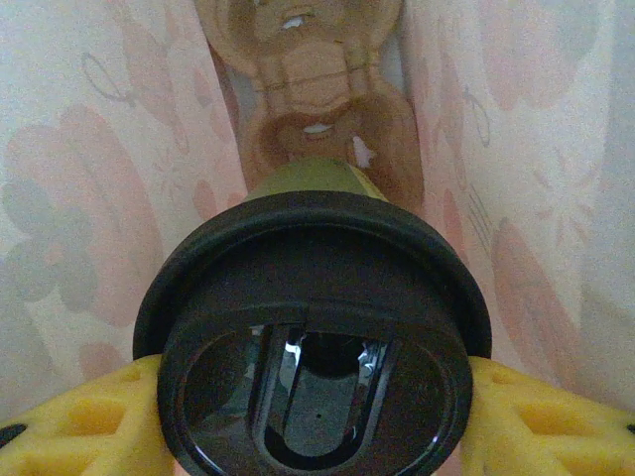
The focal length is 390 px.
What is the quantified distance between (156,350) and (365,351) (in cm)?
5.1

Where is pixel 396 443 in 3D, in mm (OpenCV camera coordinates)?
(17, 46, 86)

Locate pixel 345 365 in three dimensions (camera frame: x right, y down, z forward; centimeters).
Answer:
(0.5, 2.7, 8.0)

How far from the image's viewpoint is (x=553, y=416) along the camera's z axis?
71mm

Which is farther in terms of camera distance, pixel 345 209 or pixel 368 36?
pixel 368 36

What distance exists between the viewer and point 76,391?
0.244 feet

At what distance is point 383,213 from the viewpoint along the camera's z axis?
83mm

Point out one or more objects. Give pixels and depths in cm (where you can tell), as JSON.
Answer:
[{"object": "takeout coffee", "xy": [316, 327], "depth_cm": 7.0}, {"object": "brown cardboard carrier", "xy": [317, 89]}]

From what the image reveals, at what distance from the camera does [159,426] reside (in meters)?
0.08

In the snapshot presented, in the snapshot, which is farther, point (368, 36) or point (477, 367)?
point (368, 36)

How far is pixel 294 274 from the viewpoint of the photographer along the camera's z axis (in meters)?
0.08

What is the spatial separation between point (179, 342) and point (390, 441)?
0.05 metres

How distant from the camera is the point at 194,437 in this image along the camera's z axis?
82 millimetres

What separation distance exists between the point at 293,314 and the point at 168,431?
4.1 centimetres

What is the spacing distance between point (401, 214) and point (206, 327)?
0.152ft

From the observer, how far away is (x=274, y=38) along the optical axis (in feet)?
0.62

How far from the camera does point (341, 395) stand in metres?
0.08
